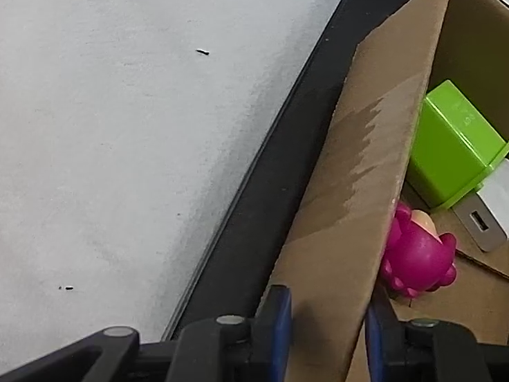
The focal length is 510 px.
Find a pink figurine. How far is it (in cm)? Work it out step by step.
Location: (418, 254)
Endpoints: (411, 298), (429, 226)
Apparent size = sqrt((429 - 411)**2 + (298 - 226)**2) = 74 px
Actual size ~ 3.4 cm
Depth = focal length * actual size / apparent size = 510 * 3.4 / 74 = 23.4 cm
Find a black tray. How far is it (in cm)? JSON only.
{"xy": [267, 185], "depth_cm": 23.4}
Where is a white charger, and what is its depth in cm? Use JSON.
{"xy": [496, 212], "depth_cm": 26.0}
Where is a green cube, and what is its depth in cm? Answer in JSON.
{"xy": [458, 143], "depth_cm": 23.4}
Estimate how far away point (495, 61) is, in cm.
23.8
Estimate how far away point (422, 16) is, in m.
0.191
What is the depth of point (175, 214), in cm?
20.9
